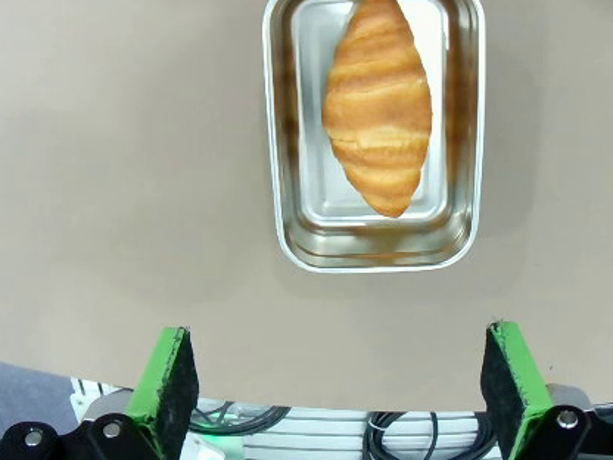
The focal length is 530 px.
distance from camera to point (494, 120) = 35.1 cm
Distance (point (553, 254), point (248, 143)) = 25.0 cm
point (488, 118) depth estimate = 35.1 cm
range to point (248, 143) = 37.0 cm
estimated depth of point (177, 279) = 42.0 cm
Distance (point (177, 279), point (543, 248)) = 29.0 cm
point (553, 254) distance to camera = 39.1 cm
